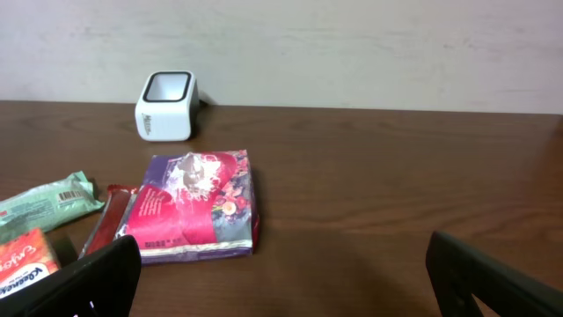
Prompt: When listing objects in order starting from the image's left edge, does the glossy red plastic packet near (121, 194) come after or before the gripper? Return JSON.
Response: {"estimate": "before"}

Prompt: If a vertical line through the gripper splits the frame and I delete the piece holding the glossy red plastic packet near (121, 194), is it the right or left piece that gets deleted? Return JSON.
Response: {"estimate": "left"}

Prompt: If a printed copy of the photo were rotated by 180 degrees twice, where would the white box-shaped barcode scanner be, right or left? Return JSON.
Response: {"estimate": "left"}

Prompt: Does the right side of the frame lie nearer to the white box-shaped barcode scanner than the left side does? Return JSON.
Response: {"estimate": "no"}

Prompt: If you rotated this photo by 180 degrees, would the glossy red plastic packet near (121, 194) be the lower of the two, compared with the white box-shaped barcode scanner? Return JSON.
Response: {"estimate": "no"}

